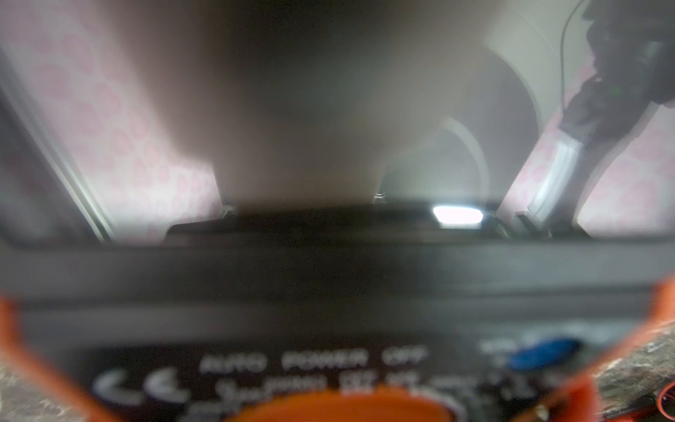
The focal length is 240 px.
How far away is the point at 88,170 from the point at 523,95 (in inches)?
5.98

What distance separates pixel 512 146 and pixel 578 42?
3.3 centimetres

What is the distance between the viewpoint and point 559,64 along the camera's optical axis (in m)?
0.079

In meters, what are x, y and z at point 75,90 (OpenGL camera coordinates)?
(-0.074, 0.033, -0.068)

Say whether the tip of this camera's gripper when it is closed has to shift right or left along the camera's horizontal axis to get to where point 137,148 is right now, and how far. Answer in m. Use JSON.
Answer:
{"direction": "left", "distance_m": 0.063}

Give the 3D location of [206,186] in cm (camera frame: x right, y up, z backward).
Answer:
(-4.4, 0.8, -8.5)

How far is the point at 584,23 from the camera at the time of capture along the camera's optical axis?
74mm

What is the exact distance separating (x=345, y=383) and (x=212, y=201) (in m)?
0.071

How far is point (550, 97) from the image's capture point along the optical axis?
0.085 metres

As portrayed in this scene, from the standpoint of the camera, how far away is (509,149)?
0.305 ft

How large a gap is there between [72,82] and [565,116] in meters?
0.164

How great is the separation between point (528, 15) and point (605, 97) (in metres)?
0.047

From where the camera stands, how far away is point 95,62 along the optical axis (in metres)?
0.065

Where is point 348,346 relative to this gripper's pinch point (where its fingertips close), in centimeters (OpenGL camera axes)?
(0.4, 2.5, 4.7)

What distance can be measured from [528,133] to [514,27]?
0.118 ft

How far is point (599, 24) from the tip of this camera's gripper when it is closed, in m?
0.137

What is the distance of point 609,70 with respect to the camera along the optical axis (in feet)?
0.270

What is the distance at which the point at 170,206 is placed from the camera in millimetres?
87

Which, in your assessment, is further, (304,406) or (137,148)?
(137,148)

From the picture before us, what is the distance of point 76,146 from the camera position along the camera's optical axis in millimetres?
75

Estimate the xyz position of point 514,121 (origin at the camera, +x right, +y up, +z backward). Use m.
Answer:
(0.068, 0.031, -0.087)

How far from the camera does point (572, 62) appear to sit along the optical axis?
80 mm
